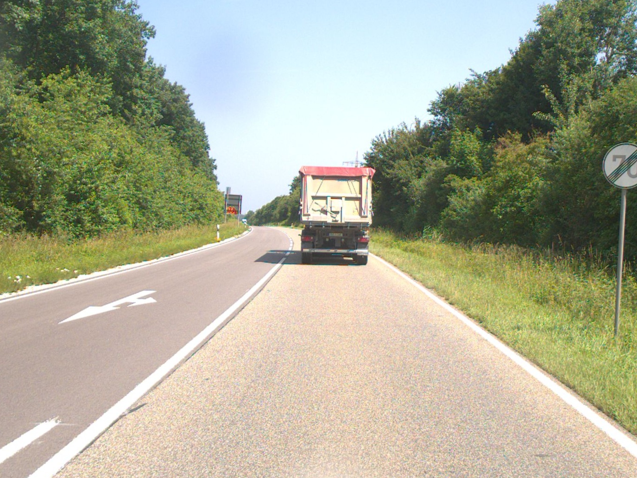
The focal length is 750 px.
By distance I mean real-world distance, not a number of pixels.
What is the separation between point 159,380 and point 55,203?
82.1 feet

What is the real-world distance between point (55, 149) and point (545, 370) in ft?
84.3

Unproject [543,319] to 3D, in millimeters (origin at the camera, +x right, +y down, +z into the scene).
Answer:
(3438, 1178, 11340)

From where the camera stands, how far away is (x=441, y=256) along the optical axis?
31.3m

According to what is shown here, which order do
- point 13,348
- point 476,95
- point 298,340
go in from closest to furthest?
point 13,348
point 298,340
point 476,95

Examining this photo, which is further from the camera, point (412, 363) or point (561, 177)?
point (561, 177)

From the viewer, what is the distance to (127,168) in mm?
41950

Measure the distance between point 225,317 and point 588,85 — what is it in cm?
3550

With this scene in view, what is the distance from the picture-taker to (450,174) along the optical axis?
4404 centimetres

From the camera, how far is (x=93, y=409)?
20.2 ft

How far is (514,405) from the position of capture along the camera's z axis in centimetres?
646

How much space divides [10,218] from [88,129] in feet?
45.4

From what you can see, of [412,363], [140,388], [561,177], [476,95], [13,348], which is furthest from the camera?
[476,95]

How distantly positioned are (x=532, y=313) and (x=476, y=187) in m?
30.8

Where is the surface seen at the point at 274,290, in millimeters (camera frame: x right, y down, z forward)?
(-990, 1101, 16866)

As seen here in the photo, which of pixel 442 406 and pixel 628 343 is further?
pixel 628 343

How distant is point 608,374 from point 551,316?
528 cm

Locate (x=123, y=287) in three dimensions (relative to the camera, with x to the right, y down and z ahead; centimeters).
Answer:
(-424, 100, 1654)

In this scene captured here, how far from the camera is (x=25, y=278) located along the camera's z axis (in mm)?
17151

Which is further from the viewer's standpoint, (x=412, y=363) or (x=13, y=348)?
(x=13, y=348)

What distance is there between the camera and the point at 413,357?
8.71 metres

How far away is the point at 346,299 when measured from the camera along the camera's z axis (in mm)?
15211

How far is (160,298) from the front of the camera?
14.6 metres
